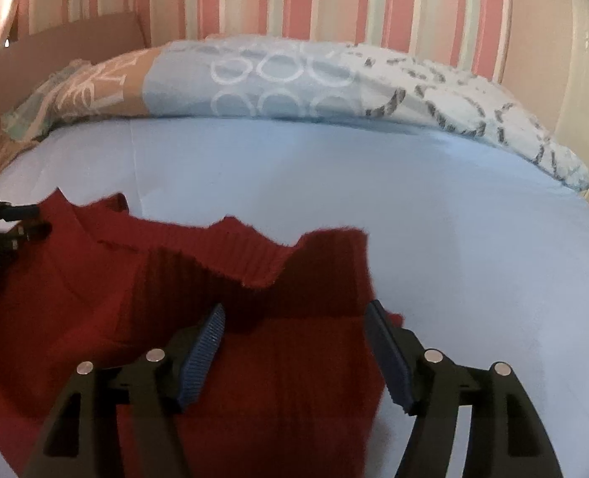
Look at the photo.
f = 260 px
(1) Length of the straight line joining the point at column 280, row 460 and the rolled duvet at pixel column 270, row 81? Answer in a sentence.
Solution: A string stretched from the point at column 280, row 460 to the rolled duvet at pixel column 270, row 81 would measure 52.9 cm.
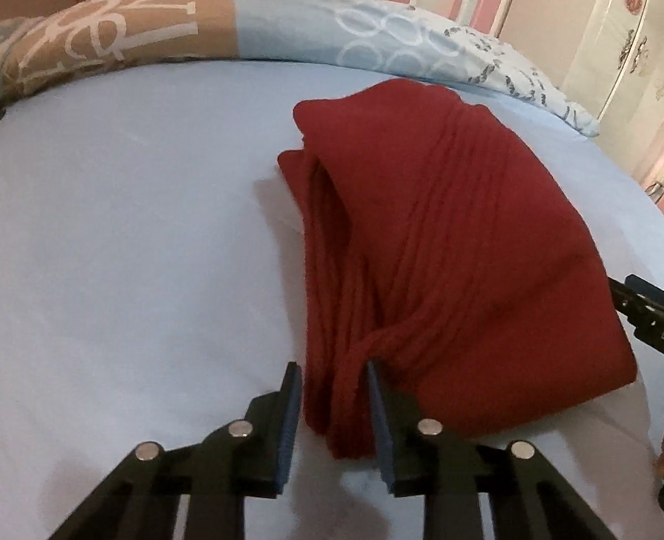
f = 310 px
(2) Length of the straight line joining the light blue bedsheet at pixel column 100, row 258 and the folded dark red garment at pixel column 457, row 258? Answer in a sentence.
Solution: A string stretched from the light blue bedsheet at pixel column 100, row 258 to the folded dark red garment at pixel column 457, row 258 would measure 20.5 cm.
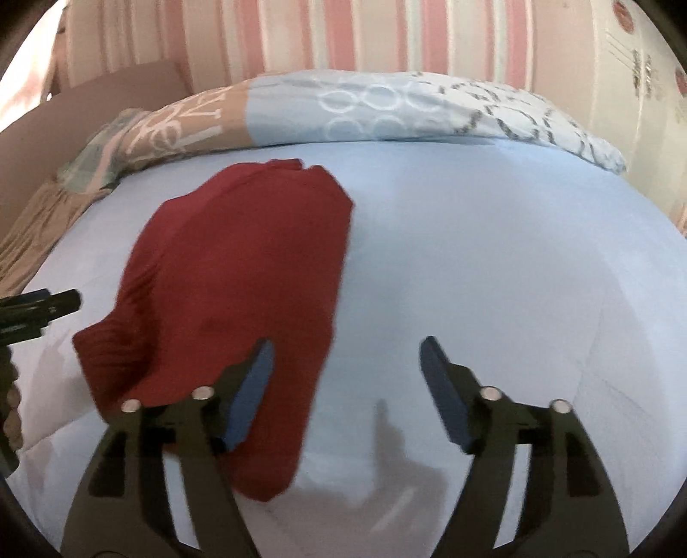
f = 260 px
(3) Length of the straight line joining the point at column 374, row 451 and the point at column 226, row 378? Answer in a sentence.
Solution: A string stretched from the point at column 374, row 451 to the point at column 226, row 378 would measure 11.0 cm.
